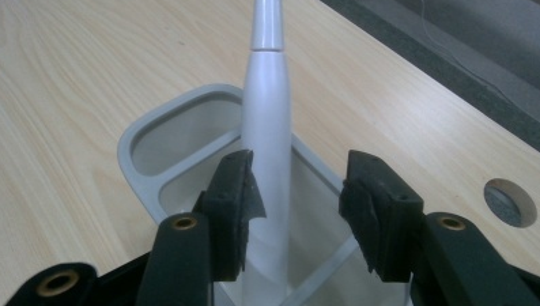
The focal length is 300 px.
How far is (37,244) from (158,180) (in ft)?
0.516

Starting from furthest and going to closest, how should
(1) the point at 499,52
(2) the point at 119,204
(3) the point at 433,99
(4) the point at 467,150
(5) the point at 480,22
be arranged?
(5) the point at 480,22 → (1) the point at 499,52 → (3) the point at 433,99 → (4) the point at 467,150 → (2) the point at 119,204

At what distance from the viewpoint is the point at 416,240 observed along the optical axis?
0.072 metres

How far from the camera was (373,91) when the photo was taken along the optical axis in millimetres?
325

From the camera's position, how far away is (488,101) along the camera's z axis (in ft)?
3.594

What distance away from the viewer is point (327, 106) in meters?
0.309

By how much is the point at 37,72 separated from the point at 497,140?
0.476 meters

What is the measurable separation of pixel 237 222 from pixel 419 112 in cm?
30.2

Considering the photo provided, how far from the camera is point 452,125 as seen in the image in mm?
310

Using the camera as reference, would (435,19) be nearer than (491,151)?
No

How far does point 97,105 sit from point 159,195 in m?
0.201

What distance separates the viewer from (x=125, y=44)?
326 mm

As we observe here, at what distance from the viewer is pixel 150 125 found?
151 mm

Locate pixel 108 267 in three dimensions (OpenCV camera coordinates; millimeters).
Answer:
(-118, 83, 214)

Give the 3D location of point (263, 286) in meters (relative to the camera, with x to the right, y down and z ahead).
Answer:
(-0.003, 0.064, 0.142)

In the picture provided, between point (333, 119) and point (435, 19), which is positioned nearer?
point (333, 119)

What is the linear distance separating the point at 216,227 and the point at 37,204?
9.17 inches

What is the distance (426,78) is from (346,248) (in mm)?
296

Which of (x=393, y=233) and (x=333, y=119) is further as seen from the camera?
(x=333, y=119)

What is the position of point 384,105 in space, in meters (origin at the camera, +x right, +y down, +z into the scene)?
(0.123, -0.051, 0.316)

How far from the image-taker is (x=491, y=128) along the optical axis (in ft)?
1.031

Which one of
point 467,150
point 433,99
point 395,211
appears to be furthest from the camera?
point 433,99

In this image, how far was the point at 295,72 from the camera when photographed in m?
0.329
